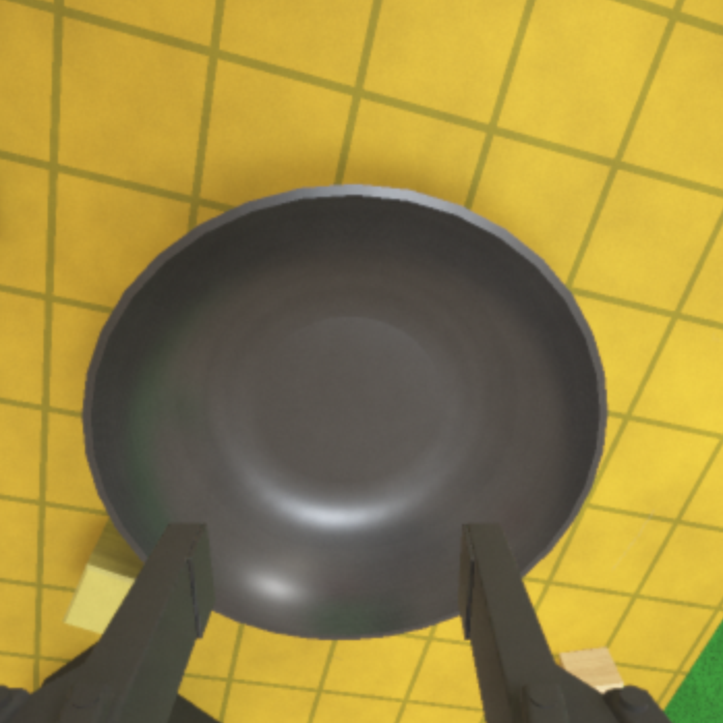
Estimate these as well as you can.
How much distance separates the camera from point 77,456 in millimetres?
283 mm
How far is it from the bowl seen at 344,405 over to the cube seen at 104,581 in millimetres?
121 mm
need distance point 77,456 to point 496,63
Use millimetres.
224 mm
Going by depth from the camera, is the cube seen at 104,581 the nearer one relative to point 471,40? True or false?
false
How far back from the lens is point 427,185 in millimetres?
244 mm
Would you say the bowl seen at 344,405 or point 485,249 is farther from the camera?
the bowl seen at 344,405
